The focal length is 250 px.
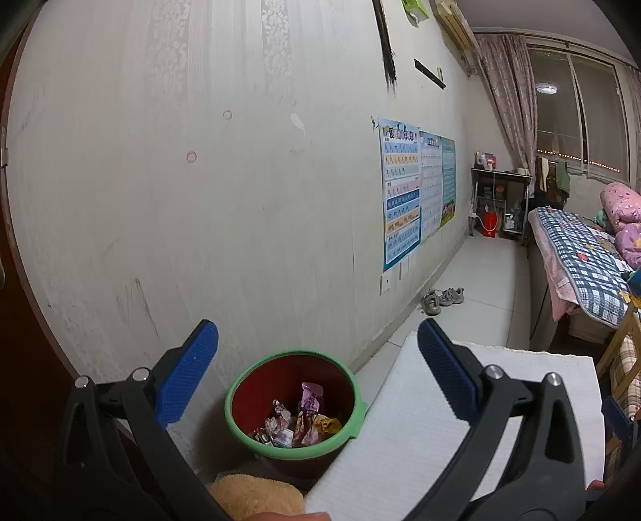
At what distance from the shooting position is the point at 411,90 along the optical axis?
900 millimetres

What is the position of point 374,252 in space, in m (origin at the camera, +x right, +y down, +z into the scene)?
(0.201, -0.005, 0.886)

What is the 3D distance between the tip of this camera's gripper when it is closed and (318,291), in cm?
57.7

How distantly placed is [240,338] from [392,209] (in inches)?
28.16

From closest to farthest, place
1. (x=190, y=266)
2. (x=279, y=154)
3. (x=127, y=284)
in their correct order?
(x=127, y=284)
(x=190, y=266)
(x=279, y=154)

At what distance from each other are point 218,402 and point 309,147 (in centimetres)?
68.8

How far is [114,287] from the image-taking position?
31.3cm

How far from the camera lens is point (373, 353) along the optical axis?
3.455 ft

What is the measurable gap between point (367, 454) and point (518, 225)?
8.957ft

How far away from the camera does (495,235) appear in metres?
2.196

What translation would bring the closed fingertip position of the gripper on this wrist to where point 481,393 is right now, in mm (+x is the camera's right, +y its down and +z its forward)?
(53, 10, -74)

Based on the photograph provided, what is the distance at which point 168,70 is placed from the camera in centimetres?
28.1

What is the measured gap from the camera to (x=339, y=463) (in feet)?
0.912

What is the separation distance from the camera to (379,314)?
3.365 feet

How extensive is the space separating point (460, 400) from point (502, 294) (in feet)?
5.672

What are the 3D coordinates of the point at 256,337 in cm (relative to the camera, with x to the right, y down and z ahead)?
(-15.5, 20.6, 56.9)

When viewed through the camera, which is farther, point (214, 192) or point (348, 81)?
point (348, 81)

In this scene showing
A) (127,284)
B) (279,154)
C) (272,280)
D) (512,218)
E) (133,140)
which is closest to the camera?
(133,140)

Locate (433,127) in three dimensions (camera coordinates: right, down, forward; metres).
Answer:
(0.640, -0.709, 1.143)

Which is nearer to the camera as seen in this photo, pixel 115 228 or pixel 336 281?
pixel 115 228

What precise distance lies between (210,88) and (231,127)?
9.5 centimetres

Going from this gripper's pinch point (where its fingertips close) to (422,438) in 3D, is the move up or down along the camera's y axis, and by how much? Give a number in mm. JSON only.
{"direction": "down", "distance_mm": 269}

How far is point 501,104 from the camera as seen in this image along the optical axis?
1.725 metres

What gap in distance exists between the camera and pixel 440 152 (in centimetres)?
127.0

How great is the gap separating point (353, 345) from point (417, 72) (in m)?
1.349

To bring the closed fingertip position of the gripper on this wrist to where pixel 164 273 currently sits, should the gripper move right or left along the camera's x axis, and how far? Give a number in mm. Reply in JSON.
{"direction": "left", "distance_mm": 282}

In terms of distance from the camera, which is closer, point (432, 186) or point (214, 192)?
point (214, 192)
